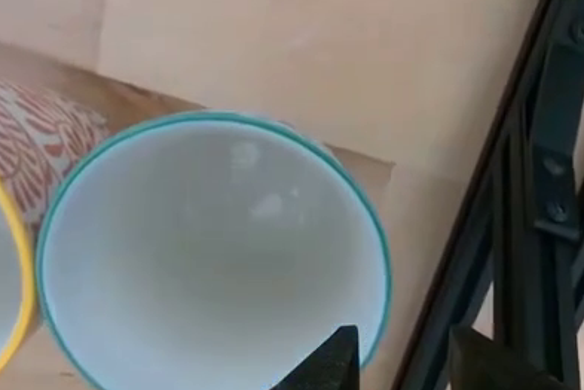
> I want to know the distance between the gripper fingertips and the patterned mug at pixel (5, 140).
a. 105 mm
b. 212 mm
a.
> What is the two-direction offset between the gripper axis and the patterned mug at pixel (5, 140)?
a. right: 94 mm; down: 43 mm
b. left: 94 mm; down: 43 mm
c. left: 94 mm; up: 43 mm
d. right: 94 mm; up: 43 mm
c.
